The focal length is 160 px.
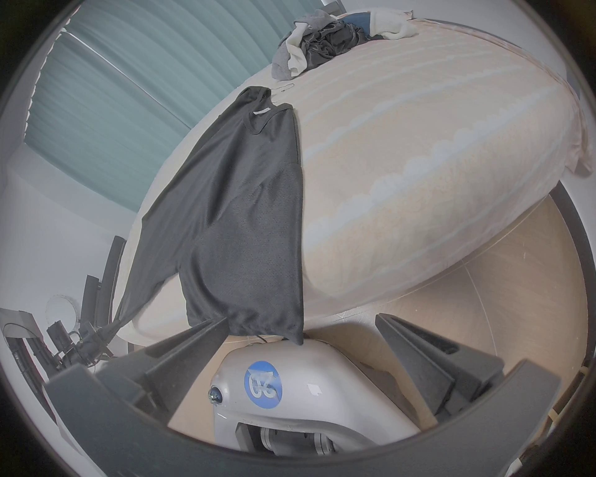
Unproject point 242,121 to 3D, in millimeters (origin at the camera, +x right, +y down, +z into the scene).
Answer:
(-104, -219, 252)

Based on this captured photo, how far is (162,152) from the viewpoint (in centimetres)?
131.4

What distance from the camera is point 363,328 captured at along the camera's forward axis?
43.9 centimetres

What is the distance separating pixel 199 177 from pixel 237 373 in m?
0.42

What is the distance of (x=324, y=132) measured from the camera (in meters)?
0.15

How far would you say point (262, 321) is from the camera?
148 millimetres

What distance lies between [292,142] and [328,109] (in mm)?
69

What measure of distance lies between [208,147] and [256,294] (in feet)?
1.16

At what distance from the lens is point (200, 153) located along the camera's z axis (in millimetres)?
313

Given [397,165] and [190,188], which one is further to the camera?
[190,188]

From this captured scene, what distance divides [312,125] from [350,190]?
111 millimetres

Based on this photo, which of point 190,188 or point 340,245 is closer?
point 340,245

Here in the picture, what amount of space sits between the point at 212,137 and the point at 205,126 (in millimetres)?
446

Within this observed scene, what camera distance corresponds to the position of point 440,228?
0.10m

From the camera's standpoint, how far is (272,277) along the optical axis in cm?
13.1

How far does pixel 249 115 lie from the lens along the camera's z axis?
10.00 inches

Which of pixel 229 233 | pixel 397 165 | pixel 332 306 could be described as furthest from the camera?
pixel 332 306

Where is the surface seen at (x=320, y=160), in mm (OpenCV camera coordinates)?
(20, -70, 135)

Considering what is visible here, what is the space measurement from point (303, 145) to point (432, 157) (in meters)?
0.12

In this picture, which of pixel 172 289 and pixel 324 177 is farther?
pixel 172 289

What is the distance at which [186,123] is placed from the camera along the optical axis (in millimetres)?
1183

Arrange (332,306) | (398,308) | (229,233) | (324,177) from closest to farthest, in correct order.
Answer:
1. (324,177)
2. (229,233)
3. (332,306)
4. (398,308)

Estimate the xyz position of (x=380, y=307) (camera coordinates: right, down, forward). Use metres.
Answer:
(0.251, 0.208, 0.433)
